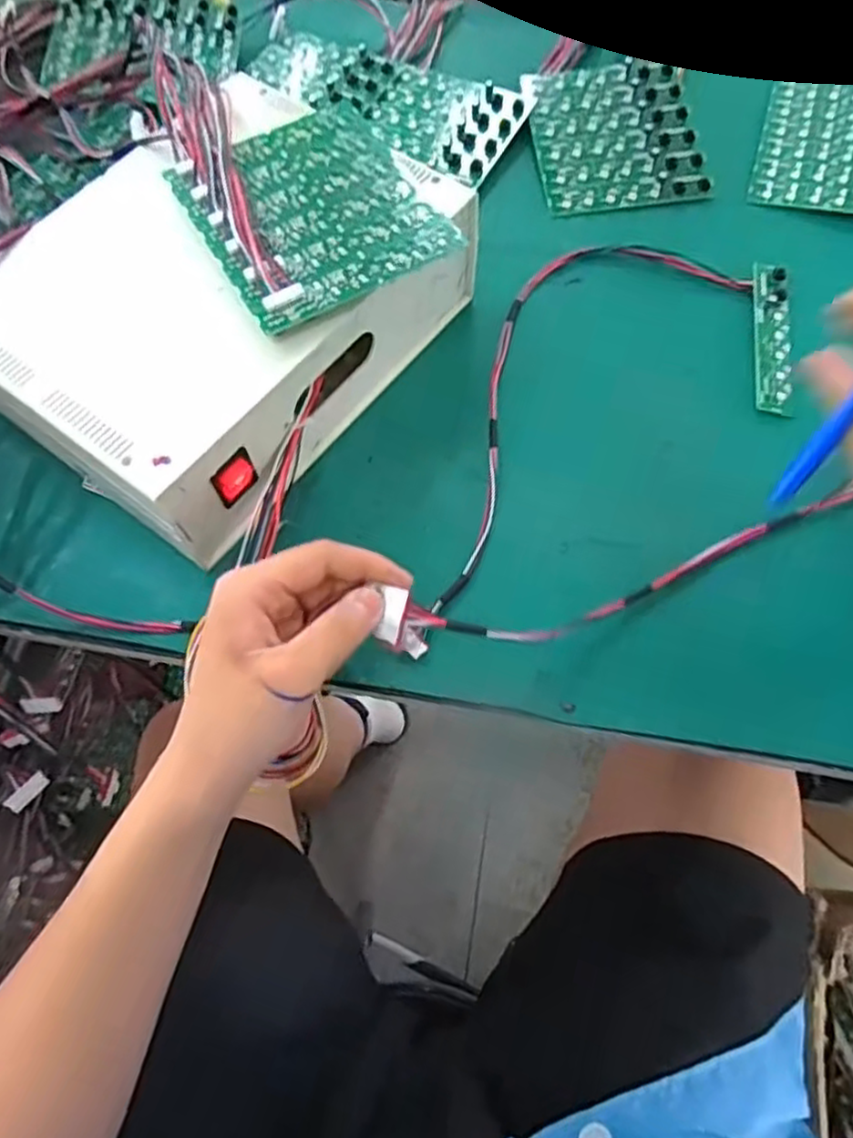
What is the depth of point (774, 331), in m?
0.449
